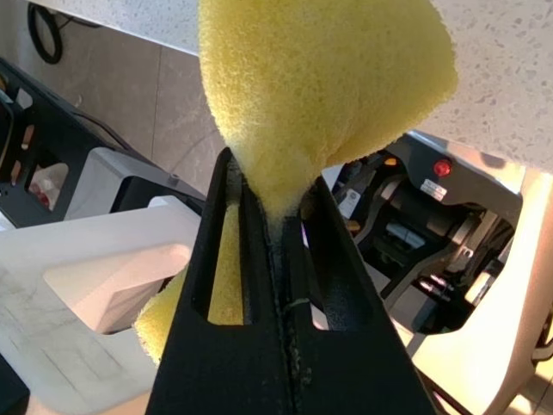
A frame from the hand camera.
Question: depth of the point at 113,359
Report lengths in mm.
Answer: 281 mm.

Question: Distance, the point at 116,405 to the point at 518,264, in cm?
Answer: 83.2 cm.

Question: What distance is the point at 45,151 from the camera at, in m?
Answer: 0.565 m.

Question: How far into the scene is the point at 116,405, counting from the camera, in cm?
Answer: 25.8 cm.

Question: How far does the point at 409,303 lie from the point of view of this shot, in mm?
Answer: 1199 mm.

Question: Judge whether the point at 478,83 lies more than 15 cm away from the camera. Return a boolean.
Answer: True

